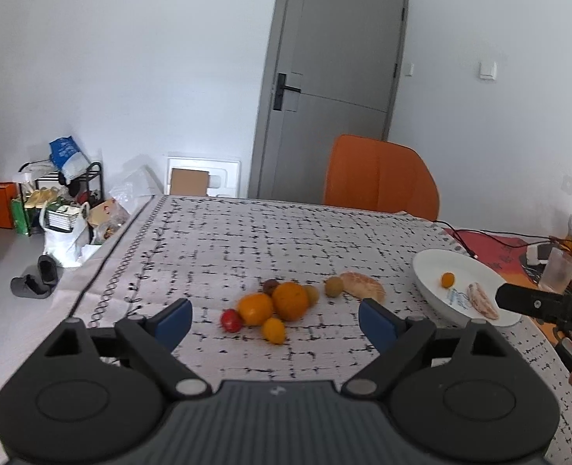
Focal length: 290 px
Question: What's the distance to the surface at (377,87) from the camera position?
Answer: 1.69 m.

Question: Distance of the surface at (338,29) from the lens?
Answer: 1.48 m.

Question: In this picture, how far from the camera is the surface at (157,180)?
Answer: 1.74 m.

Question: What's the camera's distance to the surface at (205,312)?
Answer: 0.30 m.

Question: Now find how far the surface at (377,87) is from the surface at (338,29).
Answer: 0.46 m.

